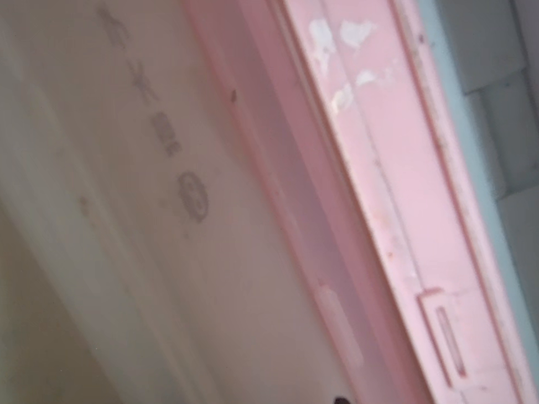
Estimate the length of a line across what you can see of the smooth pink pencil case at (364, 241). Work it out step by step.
Actual size: about 4.6 cm
Edge pixels: (298, 265), (476, 202)
Size in pixels = sqrt((476 - 298)^2 + (265 - 202)^2) = 189 px
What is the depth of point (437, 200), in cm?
8.8
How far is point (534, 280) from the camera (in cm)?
11.9
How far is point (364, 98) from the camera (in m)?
0.083
